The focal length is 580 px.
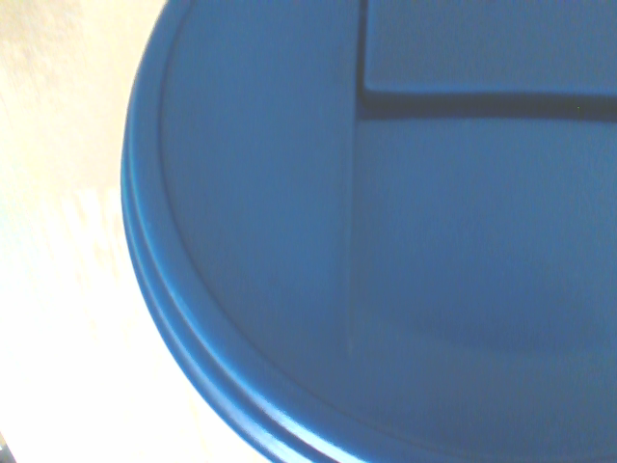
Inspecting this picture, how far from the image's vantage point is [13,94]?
0.272 meters

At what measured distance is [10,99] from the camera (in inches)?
10.73

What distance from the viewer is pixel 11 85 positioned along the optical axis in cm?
27.0
